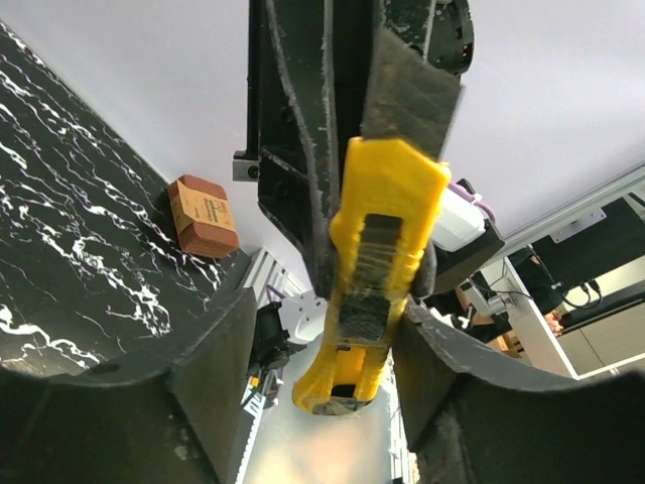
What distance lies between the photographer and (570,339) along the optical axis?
4.317 metres

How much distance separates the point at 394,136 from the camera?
8.0cm

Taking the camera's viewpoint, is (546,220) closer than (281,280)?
Yes

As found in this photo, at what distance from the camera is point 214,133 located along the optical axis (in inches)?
30.97

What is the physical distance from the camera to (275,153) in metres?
0.155

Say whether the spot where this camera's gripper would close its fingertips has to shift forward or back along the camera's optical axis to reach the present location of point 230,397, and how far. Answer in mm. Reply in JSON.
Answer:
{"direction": "back", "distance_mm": 37}

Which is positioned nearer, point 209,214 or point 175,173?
point 209,214

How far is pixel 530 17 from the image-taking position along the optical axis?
0.612 meters

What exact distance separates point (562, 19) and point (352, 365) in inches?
28.11

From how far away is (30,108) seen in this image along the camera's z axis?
0.606m

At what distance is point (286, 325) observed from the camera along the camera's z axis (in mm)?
566

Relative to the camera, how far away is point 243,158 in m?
0.173

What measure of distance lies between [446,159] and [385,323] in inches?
27.01

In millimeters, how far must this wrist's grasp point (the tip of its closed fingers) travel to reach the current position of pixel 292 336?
425

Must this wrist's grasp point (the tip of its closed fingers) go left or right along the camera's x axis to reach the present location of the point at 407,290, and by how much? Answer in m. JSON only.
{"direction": "right", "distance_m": 0.025}

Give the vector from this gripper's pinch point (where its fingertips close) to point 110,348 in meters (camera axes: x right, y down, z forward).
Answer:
(-0.277, 0.115, 0.359)

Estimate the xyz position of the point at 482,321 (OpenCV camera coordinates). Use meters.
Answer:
(0.654, 0.312, 1.618)

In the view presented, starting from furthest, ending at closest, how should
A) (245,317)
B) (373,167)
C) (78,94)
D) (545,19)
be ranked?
(78,94) > (545,19) > (245,317) > (373,167)

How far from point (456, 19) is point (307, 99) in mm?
155

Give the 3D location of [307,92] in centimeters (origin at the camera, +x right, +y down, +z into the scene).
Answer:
(-0.5, -4.7, 12.0)

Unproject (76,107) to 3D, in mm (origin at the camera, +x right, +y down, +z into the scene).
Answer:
(-435, -243, 683)

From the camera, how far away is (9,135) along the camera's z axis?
0.554 meters

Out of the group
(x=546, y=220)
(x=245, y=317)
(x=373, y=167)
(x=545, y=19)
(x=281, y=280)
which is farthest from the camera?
(x=281, y=280)

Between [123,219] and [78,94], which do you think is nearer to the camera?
[123,219]

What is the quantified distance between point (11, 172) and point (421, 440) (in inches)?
25.07

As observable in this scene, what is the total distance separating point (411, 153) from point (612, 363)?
16.196ft

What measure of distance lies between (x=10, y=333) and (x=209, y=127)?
49.8 cm
